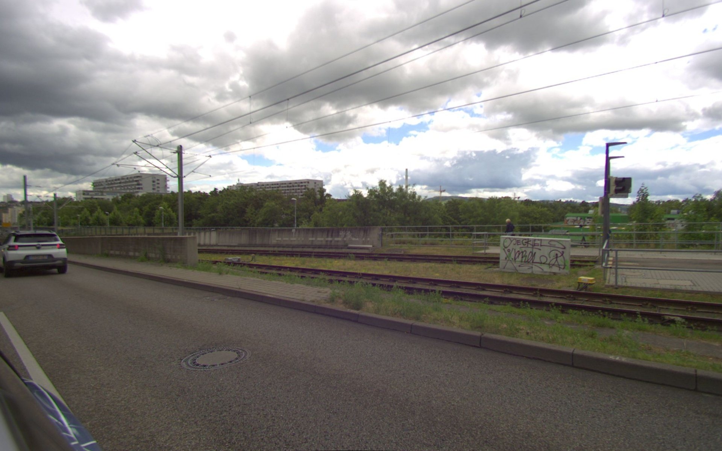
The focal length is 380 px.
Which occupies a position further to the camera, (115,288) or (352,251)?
(352,251)

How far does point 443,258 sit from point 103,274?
1436 cm

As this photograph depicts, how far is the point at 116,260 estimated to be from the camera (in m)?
18.2

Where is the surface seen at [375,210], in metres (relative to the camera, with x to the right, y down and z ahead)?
(1.78, -1.19, 33.85)

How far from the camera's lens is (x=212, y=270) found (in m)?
13.3

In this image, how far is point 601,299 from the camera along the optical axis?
8.75 m

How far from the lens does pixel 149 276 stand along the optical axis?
38.4ft

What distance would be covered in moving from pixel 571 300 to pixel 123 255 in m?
18.9

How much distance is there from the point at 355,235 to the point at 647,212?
1740 centimetres

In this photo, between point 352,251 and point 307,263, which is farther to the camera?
point 352,251

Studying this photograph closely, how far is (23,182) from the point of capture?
122ft

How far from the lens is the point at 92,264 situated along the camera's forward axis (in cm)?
1660

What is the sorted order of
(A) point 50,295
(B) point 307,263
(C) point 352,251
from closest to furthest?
1. (A) point 50,295
2. (B) point 307,263
3. (C) point 352,251

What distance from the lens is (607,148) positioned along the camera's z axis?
12.4 metres

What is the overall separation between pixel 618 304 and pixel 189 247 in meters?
13.4

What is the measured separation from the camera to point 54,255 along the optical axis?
490 inches

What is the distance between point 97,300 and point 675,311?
12.3 meters

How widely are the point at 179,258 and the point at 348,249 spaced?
11.3m

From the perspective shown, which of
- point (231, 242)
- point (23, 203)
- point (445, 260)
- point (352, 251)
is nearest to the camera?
point (445, 260)

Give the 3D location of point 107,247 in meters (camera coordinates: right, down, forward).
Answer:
(-13.00, 1.22, 19.70)

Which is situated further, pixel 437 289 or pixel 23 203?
pixel 23 203

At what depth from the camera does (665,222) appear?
2105 centimetres

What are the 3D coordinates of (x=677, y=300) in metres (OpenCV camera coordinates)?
(6.75, 1.55, 7.87)
